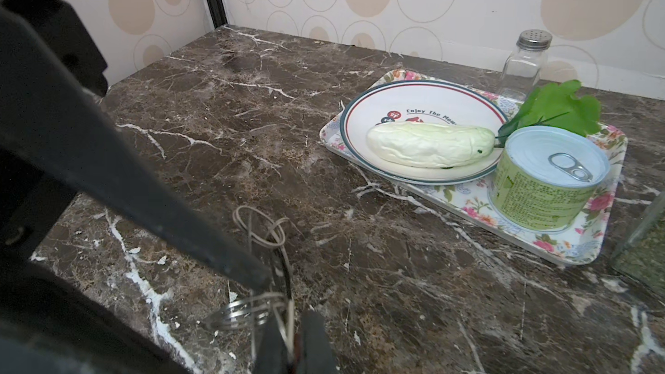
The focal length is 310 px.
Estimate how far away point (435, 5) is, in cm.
54.0
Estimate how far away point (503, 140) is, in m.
0.319
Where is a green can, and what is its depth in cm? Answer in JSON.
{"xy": [552, 168], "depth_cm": 26.3}
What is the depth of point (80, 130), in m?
0.062
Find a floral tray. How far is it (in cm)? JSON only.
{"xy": [570, 246], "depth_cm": 27.6}
